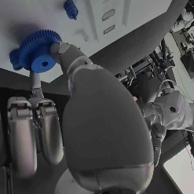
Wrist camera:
Operator: Now determine: the spot at pixel (42, 20) or the spot at pixel (107, 53), which is farther from the camera?
Robot: spot at pixel (107, 53)
Operator: Looking at this photo, what's the depth of the spot at pixel (39, 7) in millimetres?
Robot: 84
Operator: closest to cam between the spot at pixel (17, 82) and the spot at pixel (11, 6)?
Robot: spot at pixel (11, 6)
Operator: How much distance separates the camera from the spot at pixel (109, 65) in millimetres?
Robot: 440
Operator: Guess how far the spot at pixel (35, 4) is from the lens. In millimetres, please.
Robot: 79
Operator: I need the actual distance from the spot at pixel (39, 7) to the spot at pixel (17, 82), not the on-screen one. In millimetres, please.
Robot: 170
Operator: Find the real distance, not the image one, between the spot at pixel (42, 20) and the spot at pixel (35, 4). In millimetres, please.
Robot: 22
